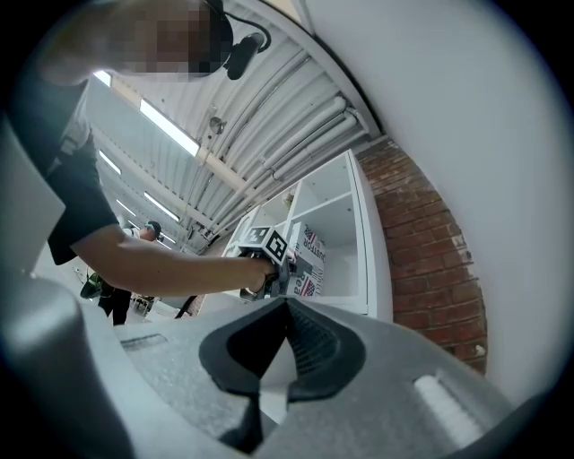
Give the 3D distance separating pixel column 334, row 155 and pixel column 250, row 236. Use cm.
Estimated: 129.4 cm.
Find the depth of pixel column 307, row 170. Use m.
I'd say 1.406 m.
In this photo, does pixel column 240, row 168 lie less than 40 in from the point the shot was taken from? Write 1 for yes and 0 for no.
0
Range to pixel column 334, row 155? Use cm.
It's about 120.7 cm away.
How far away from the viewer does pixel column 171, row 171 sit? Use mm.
About 2268 mm from the camera.
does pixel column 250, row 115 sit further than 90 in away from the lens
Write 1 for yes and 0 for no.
0
